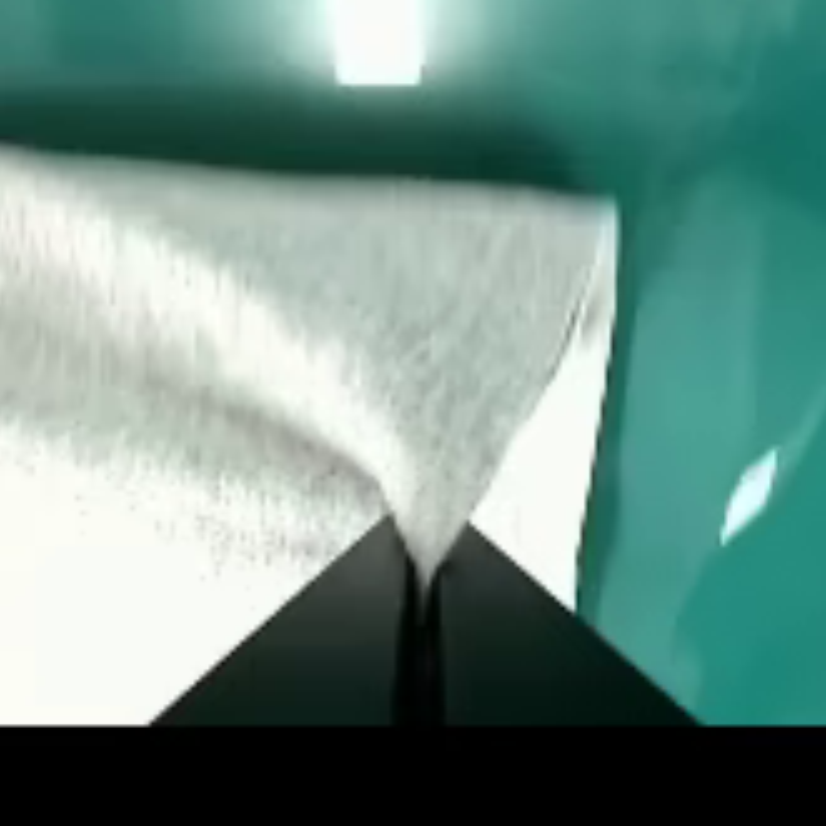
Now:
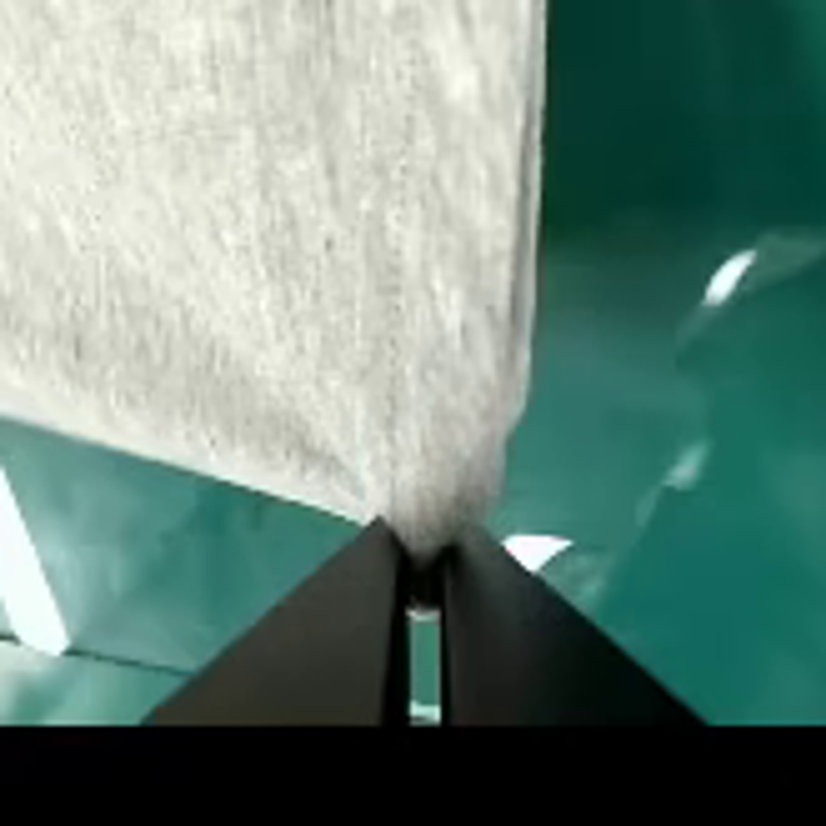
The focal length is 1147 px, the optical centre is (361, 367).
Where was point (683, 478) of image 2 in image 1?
out of view
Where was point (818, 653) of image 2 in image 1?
out of view
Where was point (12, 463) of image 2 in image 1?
out of view
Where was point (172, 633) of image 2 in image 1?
out of view
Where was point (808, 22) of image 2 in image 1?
out of view
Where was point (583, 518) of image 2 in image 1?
out of view
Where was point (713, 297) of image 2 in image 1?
out of view
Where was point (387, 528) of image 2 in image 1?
on the gripper
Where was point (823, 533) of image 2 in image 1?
out of view
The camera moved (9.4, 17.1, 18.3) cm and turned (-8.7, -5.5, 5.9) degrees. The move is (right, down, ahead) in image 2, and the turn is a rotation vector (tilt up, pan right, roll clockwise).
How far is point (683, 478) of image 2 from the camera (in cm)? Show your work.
Same point in image 1: out of view, so can't triangulate
Estimated depth ~ 24.8 cm
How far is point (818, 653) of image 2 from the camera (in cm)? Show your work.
Same point in image 1: out of view, so can't triangulate
Estimated depth ~ 26.2 cm
